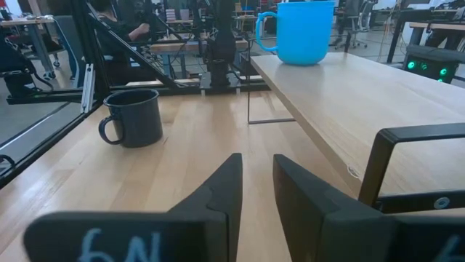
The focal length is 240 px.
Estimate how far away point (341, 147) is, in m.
0.161
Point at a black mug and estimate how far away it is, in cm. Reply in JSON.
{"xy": [146, 129], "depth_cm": 45.4}
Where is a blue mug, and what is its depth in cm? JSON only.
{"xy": [304, 17], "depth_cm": 35.3}
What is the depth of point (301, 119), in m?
0.213
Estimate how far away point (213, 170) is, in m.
0.384
